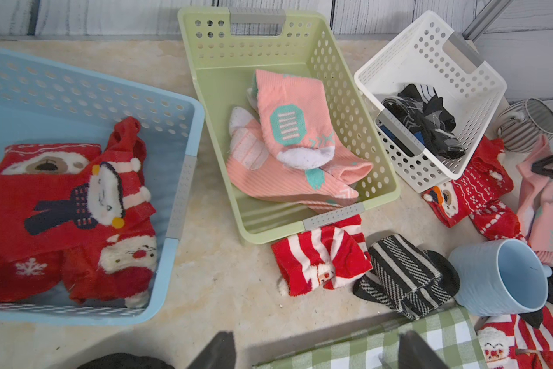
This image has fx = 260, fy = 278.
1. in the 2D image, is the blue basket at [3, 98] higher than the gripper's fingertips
Yes.
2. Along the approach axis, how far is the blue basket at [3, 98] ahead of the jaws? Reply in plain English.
Looking down the gripper's axis, the fingertips are behind the blue basket at [3, 98] by 23.3 centimetres.
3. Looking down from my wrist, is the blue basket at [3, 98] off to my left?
Yes.
